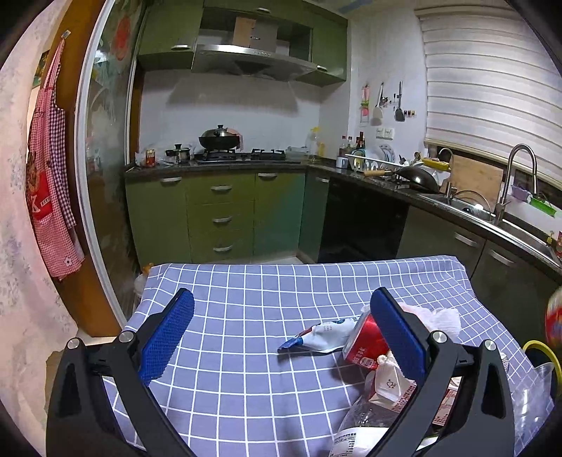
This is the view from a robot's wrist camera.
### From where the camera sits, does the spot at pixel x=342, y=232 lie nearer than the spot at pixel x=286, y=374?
No.

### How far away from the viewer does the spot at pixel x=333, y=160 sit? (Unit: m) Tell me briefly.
Looks like 1.9 m.

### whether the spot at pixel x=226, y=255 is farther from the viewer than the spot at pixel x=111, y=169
Yes.

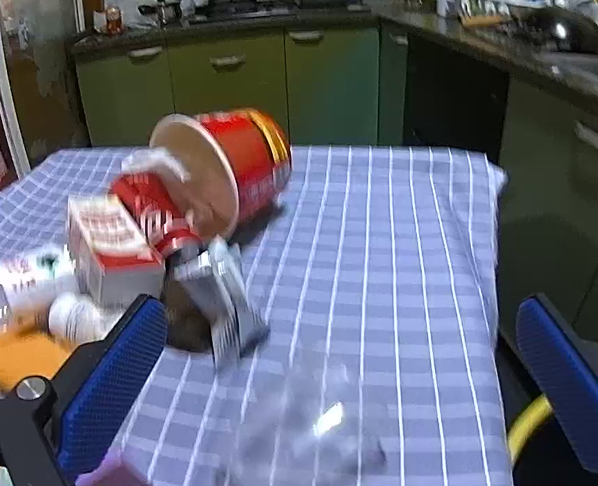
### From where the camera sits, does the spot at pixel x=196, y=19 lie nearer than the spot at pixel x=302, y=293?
No.

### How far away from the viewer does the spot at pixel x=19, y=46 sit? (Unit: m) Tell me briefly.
Looks like 1.0 m.

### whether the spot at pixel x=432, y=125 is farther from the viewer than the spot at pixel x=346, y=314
Yes.

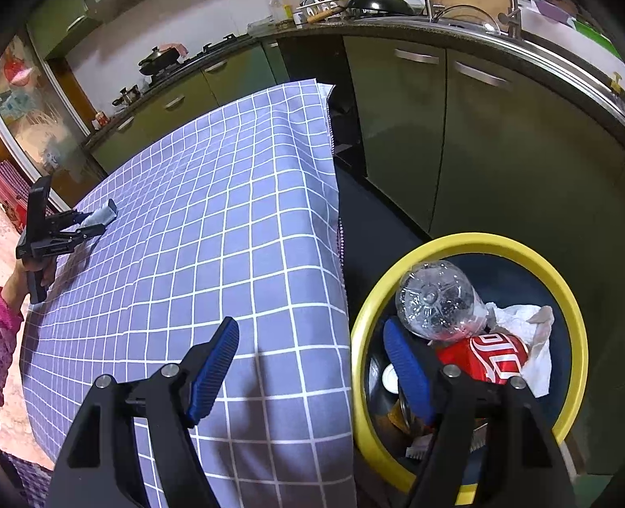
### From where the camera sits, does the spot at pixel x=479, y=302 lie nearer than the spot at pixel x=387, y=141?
Yes.

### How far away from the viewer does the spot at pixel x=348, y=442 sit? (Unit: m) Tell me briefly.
Looks like 0.1 m.

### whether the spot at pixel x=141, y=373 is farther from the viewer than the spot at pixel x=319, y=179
No.

